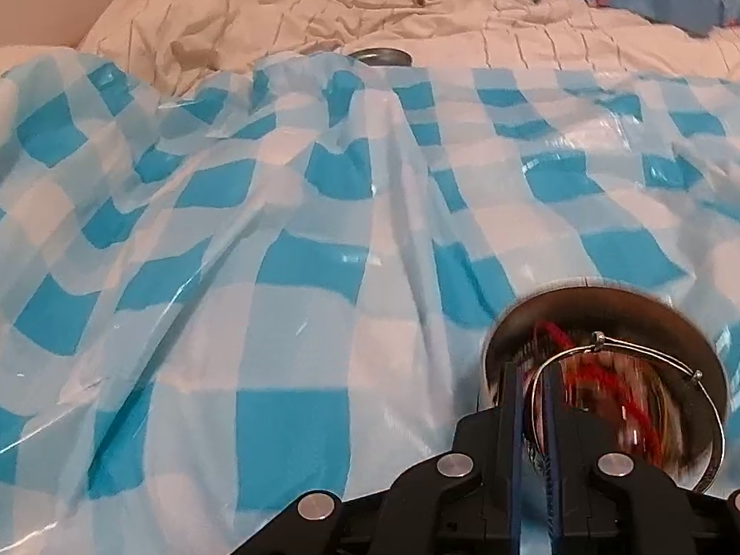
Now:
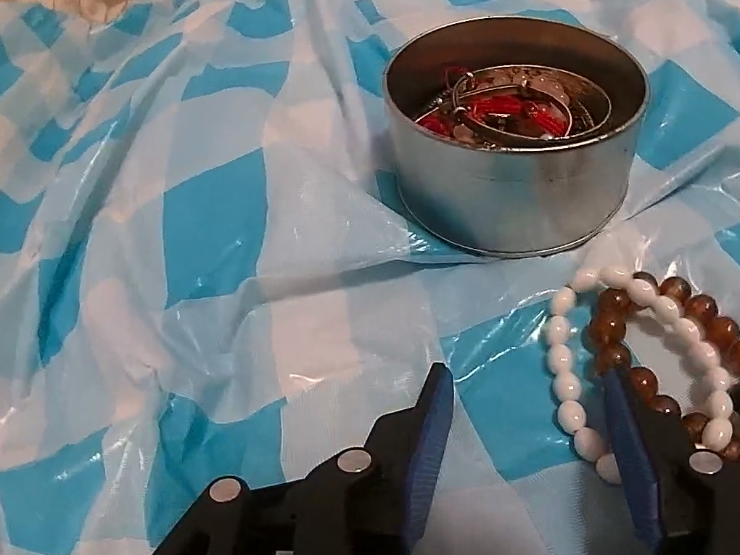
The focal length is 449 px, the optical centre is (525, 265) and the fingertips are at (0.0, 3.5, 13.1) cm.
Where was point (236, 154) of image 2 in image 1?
[317, 382]
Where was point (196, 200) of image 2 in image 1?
[273, 416]
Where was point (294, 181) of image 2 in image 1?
[379, 433]
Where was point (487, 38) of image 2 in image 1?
[582, 307]
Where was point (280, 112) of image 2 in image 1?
[362, 330]
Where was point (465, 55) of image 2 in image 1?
[555, 315]
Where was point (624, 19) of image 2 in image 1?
[704, 256]
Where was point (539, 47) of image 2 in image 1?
[626, 318]
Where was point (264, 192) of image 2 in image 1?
[347, 437]
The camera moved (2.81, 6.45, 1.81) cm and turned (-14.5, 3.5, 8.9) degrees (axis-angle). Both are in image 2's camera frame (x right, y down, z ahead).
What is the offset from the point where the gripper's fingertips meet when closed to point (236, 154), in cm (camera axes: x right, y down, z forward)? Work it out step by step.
Match in image 1: (317, 382)
Lens distortion: too large to triangulate
Estimated depth ≈ 15.2 cm
Right of the camera ≈ -11.8 cm
Down from the camera ≈ -4.6 cm
Offset = (right, down, depth) - fingertips = (-11.8, -4.6, 15.2) - (0.0, 3.5, 13.1) = (-11.8, -8.1, 2.1) cm
Is that point where the fingertips would close? no
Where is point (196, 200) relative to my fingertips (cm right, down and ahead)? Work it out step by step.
Match in image 1: (273, 416)
Lens distortion: too large to triangulate
Estimated depth ≈ 14.8 cm
Right of the camera ≈ -13.6 cm
Down from the camera ≈ -2.7 cm
Offset = (right, down, depth) - fingertips = (-13.6, -2.7, 14.8) - (0.0, 3.5, 13.1) = (-13.6, -6.2, 1.7) cm
Is that point where the fingertips would close? no
